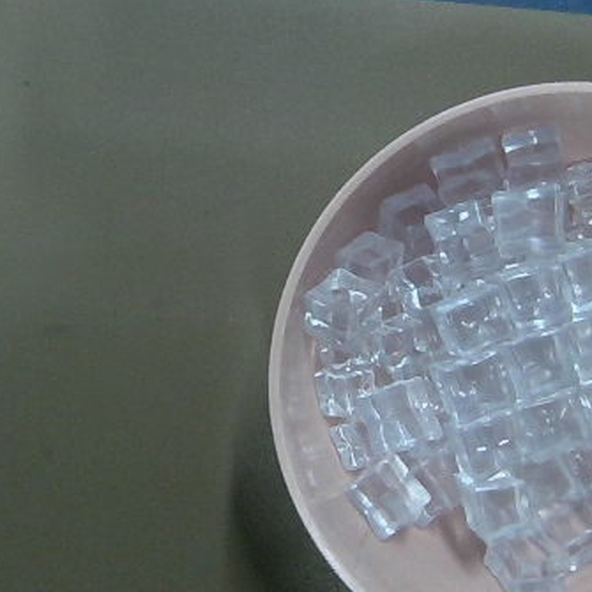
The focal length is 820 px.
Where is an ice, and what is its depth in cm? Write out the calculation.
Location: (527, 212)
Endpoints: (527, 188), (533, 255)
Size in the image = sqrt((533 - 527)^2 + (255 - 188)^2) = 67 px
Actual size: about 2.5 cm
Depth = focal length * actual size / size in the image = 820 * 2.5 / 67 = 30.6 cm
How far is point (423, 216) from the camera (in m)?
0.32
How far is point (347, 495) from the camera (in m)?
0.32
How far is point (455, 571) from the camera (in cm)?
32.2
